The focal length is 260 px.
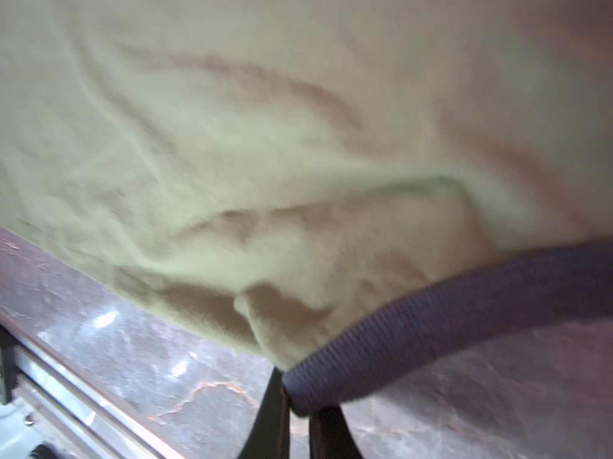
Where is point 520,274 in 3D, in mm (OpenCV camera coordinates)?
(64, 13, 81)

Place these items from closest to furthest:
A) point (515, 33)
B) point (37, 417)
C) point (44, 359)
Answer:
point (515, 33)
point (44, 359)
point (37, 417)

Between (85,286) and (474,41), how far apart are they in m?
0.23

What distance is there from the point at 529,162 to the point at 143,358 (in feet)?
0.67

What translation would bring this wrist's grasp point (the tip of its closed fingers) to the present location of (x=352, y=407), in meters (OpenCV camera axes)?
(0.024, 0.022, 0.016)

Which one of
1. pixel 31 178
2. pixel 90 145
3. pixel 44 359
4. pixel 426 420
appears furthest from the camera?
pixel 44 359

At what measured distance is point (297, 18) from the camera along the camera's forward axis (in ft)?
0.28

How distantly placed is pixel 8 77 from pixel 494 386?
289 millimetres

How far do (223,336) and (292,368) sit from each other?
0.05 m

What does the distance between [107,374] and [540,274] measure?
23.8 cm

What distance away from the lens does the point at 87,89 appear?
5.03 inches

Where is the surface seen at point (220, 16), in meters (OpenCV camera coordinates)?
(-0.033, -0.077, 0.096)

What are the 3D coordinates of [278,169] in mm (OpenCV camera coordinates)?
(-11, -22, 98)

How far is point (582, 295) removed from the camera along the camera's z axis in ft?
0.25

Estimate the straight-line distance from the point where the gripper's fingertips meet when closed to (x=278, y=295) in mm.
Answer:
27

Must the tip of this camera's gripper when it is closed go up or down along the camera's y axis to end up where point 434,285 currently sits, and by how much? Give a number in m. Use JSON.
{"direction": "up", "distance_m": 0.031}

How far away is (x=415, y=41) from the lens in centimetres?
7.7

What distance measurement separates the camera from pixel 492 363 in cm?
8.9

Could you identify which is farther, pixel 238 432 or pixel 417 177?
pixel 238 432

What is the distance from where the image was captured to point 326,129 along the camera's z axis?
0.295 ft

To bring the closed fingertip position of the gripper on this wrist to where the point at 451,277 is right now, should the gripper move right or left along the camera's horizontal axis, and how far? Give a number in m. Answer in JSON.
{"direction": "right", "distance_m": 0.053}

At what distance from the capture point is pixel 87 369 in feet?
0.59

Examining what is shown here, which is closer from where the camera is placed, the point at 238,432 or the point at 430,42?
the point at 430,42

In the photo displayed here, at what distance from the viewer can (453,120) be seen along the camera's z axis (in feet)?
0.26

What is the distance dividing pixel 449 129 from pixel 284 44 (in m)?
0.06

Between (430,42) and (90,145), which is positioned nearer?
(430,42)

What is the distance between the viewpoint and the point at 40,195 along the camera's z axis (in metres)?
0.16
